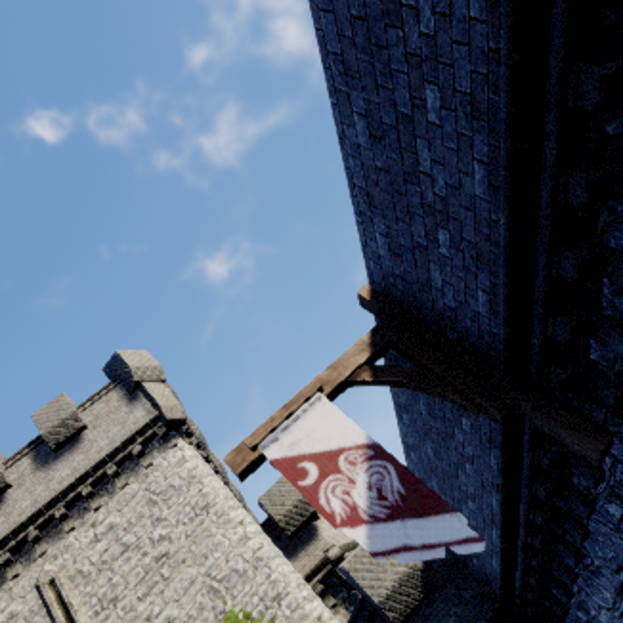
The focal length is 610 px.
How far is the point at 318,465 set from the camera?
25.1 feet

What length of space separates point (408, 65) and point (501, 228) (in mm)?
1873

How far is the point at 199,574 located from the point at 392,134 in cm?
1549

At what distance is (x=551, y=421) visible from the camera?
7.61 metres

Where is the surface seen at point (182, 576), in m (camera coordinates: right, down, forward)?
(-3.77, 7.58, 18.29)

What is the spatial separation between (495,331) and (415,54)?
142 inches

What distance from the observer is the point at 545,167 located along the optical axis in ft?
17.8

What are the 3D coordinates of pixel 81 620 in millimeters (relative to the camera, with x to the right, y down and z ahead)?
(-6576, 8676, 17940)

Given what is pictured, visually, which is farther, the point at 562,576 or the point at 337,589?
the point at 337,589

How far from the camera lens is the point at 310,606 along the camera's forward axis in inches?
675

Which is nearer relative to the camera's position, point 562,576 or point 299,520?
point 562,576

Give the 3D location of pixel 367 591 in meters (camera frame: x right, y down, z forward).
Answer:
(1.33, 6.62, 15.25)

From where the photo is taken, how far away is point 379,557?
22.4ft

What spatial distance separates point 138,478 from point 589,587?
46.2 ft

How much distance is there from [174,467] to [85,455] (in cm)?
329

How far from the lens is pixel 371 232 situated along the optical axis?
849 cm

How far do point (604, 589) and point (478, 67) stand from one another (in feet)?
32.6

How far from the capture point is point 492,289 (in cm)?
717

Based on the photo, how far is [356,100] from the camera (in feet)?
22.3

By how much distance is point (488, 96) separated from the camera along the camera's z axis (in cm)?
531
